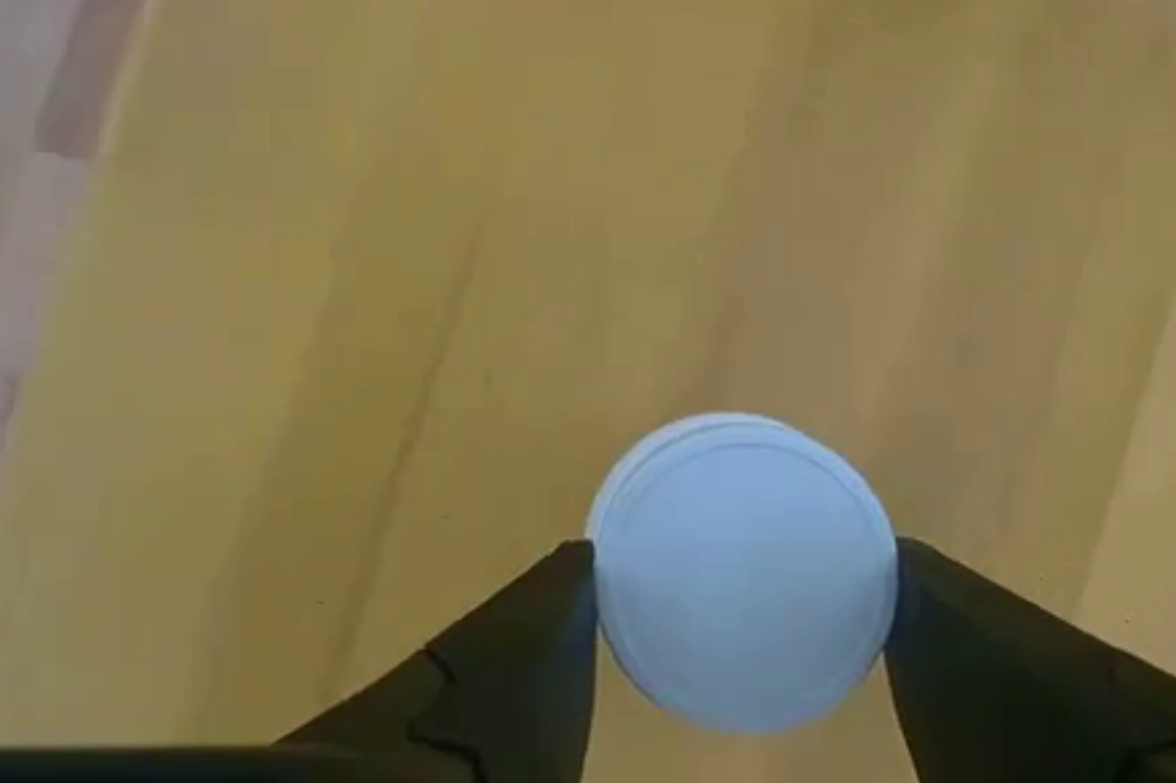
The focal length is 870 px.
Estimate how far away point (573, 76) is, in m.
0.175
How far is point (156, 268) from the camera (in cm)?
17.1
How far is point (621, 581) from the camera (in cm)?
10.1
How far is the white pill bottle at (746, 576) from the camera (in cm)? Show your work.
Real span ≈ 3.7 cm
Edge pixels: (723, 413), (769, 731)
Apparent span = √((769 - 723)² + (731 - 413)²) = 321 px
Depth = focal length × real span / apparent span = 870 × 3.7 / 321 = 10.0 cm
